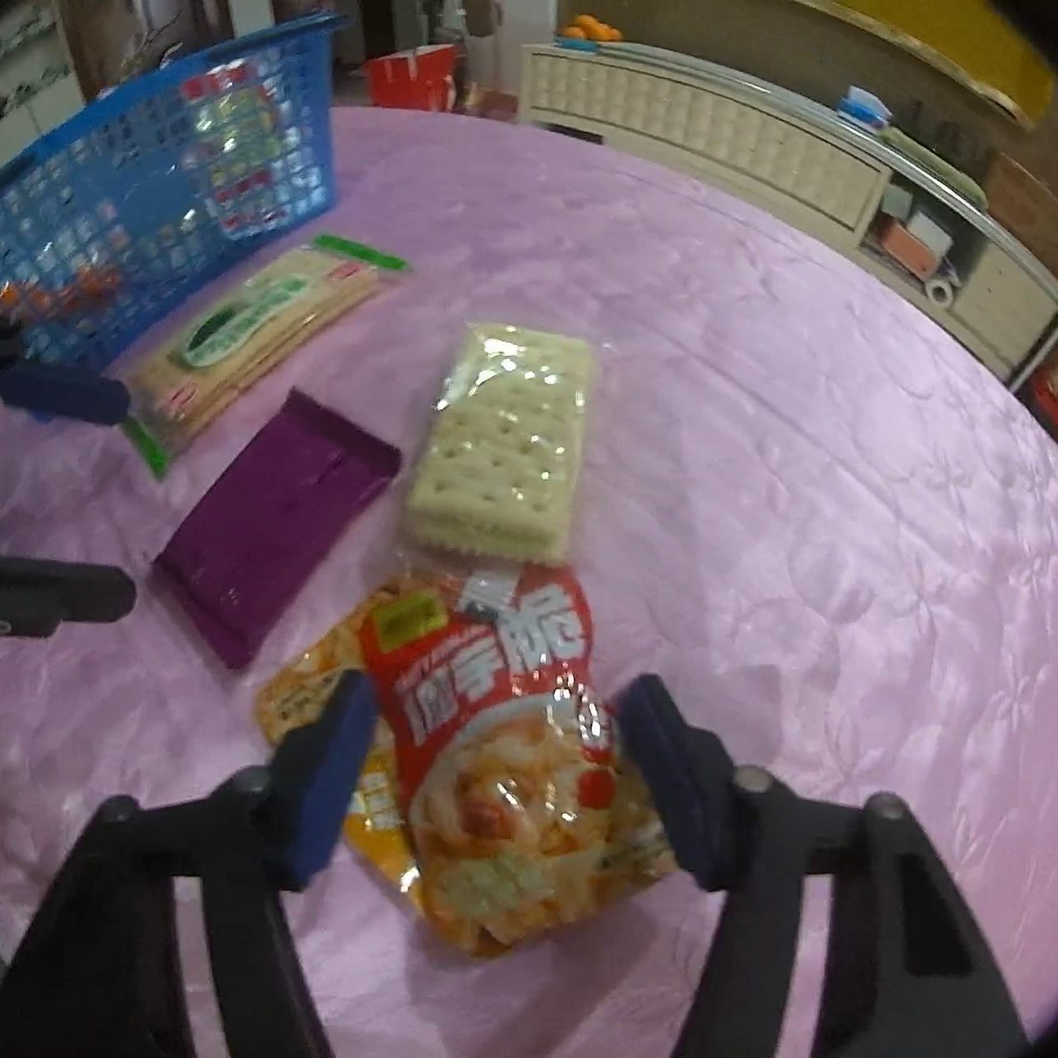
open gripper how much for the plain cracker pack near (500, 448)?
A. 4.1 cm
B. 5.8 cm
A
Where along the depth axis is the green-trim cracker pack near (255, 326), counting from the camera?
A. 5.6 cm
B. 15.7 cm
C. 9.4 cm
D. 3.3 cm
B
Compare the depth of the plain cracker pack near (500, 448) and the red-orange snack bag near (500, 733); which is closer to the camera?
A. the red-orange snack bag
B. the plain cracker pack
A
